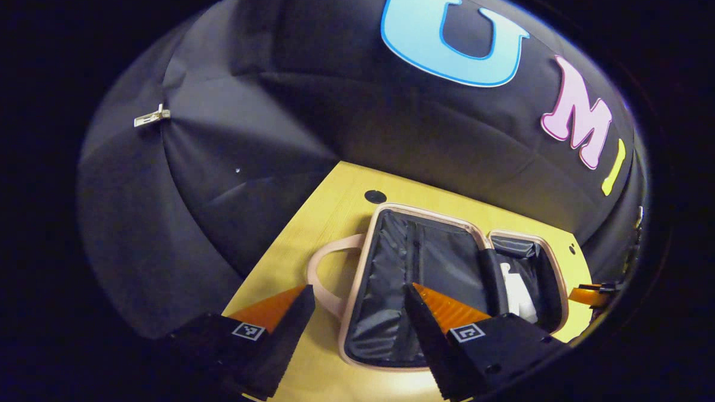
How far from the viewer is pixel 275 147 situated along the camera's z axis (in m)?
0.465

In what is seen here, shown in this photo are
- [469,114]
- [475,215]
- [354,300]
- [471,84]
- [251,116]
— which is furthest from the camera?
[475,215]

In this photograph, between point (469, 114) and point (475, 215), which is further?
point (475, 215)

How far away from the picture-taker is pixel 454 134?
1.212ft

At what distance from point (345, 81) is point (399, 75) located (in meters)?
0.113

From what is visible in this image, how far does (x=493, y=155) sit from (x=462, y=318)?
44.9cm

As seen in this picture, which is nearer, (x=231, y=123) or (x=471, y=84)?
(x=471, y=84)

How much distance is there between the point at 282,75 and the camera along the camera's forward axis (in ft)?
1.073

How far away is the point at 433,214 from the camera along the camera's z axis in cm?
34.5

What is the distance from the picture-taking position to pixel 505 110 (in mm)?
271

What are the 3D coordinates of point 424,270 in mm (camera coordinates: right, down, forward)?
(101, 118, 259)

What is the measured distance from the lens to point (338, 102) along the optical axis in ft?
1.244

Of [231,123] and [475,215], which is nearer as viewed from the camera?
[231,123]

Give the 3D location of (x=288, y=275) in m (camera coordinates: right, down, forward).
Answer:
(-0.107, 0.130, 0.264)

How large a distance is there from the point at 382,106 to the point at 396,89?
55 millimetres

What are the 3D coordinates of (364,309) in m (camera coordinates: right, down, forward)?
(0.008, 0.150, 0.199)

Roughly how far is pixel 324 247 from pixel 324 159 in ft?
1.134

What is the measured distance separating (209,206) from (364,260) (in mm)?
453

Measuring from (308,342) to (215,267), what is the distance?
42.7 cm

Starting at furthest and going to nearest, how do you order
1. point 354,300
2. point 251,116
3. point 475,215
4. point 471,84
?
point 475,215, point 251,116, point 471,84, point 354,300

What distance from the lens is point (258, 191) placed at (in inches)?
19.66

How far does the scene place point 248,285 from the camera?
0.232 m

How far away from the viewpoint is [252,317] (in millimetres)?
81
